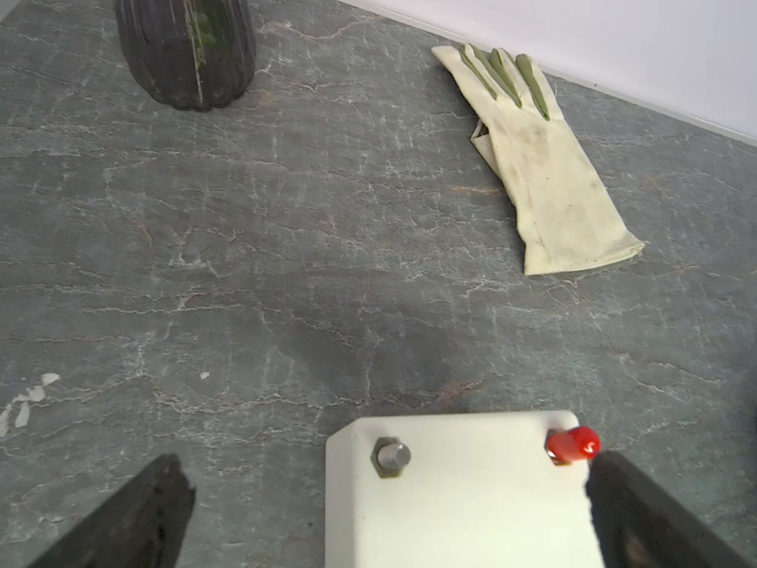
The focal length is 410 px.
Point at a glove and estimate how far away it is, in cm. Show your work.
Pixel: (572, 228)
Endpoints: (497, 49), (588, 268)
Apparent size = sqrt((588 - 497)^2 + (268 - 49)^2) = 237 px
Physical size: about 24.1 cm
Distance from the camera = focal length * physical size / apparent size = 410 * 24.1 / 237 = 41.7 cm
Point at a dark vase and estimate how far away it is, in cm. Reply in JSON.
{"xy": [184, 22], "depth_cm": 29.9}
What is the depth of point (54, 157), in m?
0.305
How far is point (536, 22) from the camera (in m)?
0.470
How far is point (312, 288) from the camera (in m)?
0.308
